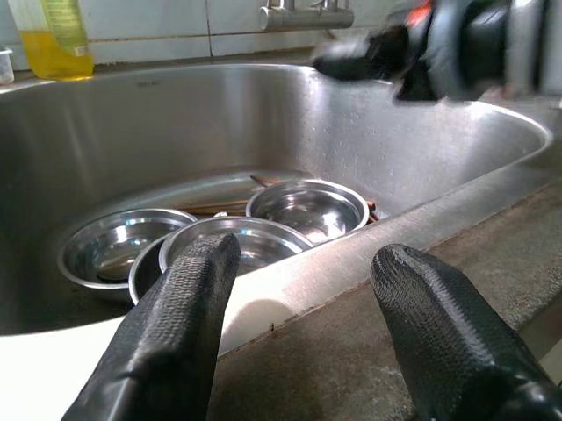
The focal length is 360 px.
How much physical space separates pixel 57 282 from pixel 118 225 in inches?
4.02

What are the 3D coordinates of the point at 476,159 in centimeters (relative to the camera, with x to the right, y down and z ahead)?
(19.8, -5.2, 35.6)

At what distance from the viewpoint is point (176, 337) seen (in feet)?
0.202

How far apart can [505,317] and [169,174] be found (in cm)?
51.6

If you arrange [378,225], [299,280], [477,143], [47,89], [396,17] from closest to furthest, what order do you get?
[299,280]
[378,225]
[396,17]
[477,143]
[47,89]

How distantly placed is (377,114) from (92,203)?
1.275ft

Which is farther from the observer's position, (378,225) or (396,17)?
(396,17)

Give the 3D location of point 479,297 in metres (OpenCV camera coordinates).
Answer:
(0.040, 0.017, 0.070)

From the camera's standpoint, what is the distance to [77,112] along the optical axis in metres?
0.443

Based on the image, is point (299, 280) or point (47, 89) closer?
point (299, 280)

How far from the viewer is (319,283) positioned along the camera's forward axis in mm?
115

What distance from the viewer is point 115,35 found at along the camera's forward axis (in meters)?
0.495

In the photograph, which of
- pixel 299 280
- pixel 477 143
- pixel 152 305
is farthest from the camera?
pixel 477 143

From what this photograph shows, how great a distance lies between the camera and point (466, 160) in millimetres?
366

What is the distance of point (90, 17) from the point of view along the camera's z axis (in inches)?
18.62

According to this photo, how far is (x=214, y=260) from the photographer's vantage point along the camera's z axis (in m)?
0.088

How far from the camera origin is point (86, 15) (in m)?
0.469

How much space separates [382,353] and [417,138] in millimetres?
368

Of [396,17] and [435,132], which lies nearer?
[396,17]

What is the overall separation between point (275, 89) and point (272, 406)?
51.3cm

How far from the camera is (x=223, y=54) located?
589 millimetres

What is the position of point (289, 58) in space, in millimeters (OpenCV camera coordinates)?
(15, -247, 575)

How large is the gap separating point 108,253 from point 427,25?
39.2cm
